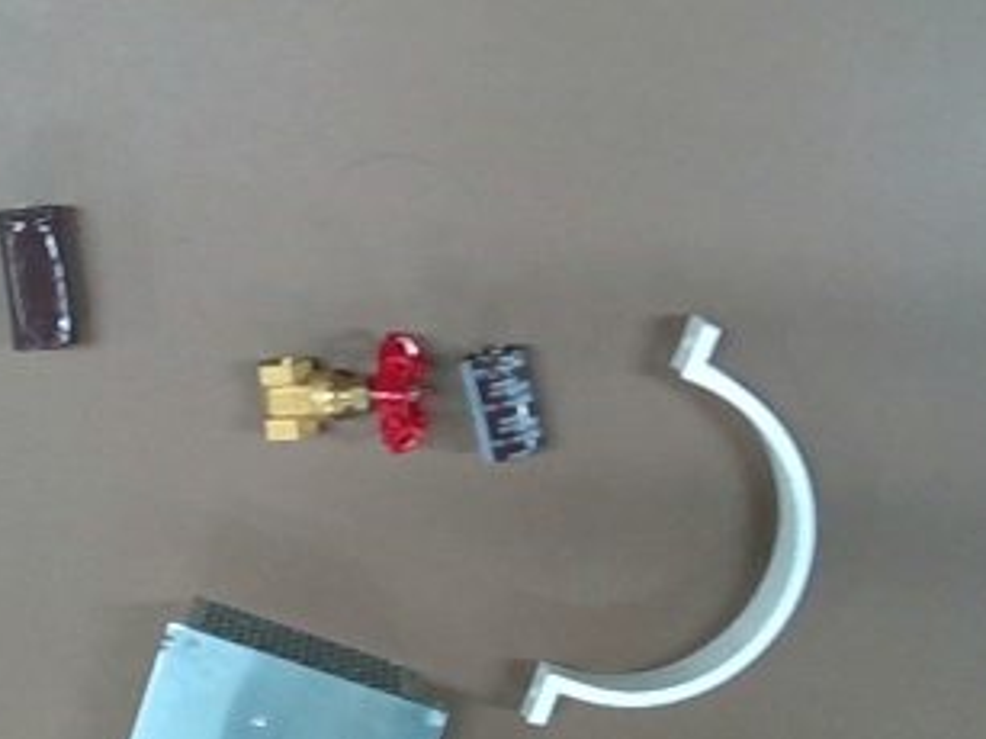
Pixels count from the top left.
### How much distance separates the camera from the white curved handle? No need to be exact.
56 centimetres

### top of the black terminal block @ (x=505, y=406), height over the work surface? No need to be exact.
3 centimetres

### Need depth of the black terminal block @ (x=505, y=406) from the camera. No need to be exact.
54 centimetres

